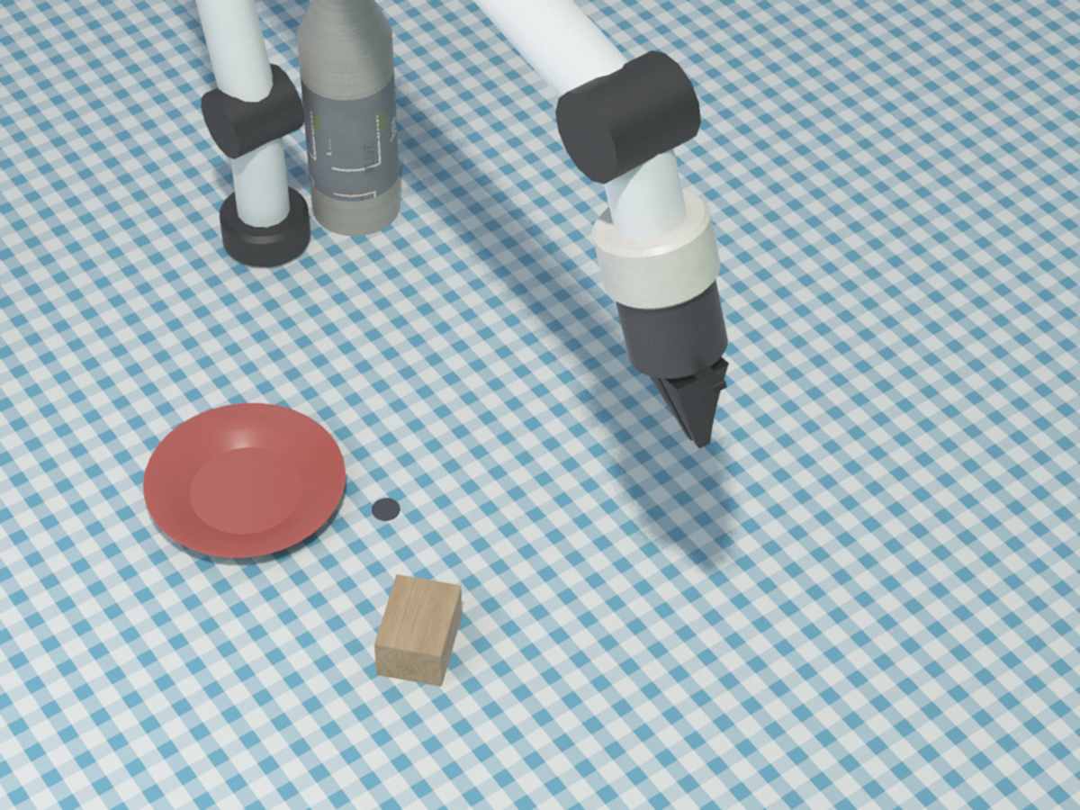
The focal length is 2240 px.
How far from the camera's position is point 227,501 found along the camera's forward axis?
169.3 centimetres

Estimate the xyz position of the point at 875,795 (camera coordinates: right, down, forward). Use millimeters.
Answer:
(230, 267, 1532)

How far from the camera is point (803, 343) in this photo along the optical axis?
1816 millimetres

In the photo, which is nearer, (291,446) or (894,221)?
(291,446)

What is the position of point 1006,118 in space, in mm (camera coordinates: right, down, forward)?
(418, -257, 2004)

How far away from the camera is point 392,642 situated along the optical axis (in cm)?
156.8

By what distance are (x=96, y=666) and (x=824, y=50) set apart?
904 millimetres

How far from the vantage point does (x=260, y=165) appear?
1798mm

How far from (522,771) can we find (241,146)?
552 mm

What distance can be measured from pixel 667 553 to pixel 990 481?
261mm

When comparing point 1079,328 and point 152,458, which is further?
point 1079,328

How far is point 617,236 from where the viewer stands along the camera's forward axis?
1.314m

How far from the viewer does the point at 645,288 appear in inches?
51.57

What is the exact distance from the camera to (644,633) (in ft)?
5.319

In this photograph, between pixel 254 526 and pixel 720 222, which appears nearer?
pixel 254 526

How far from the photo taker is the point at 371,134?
1.815 metres

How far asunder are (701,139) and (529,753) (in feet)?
2.159
